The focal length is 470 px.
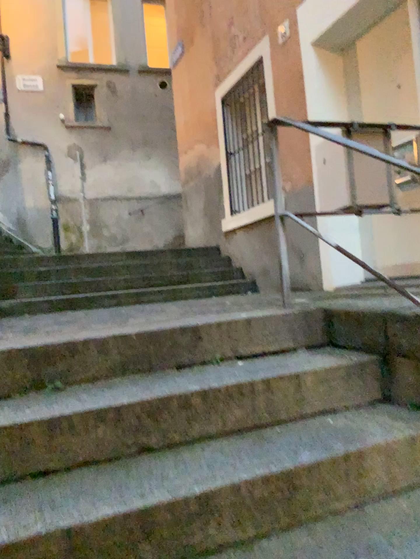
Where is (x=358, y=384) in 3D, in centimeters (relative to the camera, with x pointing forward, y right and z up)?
(172, 55, -41)

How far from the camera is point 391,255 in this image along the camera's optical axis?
365 cm

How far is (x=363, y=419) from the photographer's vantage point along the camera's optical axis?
1.65 m

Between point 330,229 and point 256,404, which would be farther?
point 330,229

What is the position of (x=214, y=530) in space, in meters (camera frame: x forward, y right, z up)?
(1.16, 0.01, -0.64)

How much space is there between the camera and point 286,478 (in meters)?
1.25

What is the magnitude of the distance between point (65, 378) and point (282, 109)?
11.4 feet

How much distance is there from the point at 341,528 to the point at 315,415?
444 mm

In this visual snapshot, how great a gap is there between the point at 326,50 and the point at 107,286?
3000 millimetres

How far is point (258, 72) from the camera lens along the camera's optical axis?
4766 millimetres

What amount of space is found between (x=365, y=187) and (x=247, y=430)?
150 cm

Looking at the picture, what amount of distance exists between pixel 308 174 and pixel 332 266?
1.08 metres

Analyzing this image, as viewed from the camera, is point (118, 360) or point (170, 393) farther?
point (118, 360)

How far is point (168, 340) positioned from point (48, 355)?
1.44 ft

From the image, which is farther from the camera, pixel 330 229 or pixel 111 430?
pixel 330 229

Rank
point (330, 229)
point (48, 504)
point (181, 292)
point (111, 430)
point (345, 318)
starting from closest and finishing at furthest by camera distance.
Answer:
1. point (48, 504)
2. point (111, 430)
3. point (345, 318)
4. point (330, 229)
5. point (181, 292)

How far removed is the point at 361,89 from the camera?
3.84 m

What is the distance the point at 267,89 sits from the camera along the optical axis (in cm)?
453

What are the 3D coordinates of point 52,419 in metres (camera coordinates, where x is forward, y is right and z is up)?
(1.35, -0.45, -0.42)

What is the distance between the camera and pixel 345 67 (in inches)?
154

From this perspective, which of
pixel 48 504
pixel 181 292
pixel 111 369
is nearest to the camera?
pixel 48 504

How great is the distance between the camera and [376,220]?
12.0 feet

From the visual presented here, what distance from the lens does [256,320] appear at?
1938mm
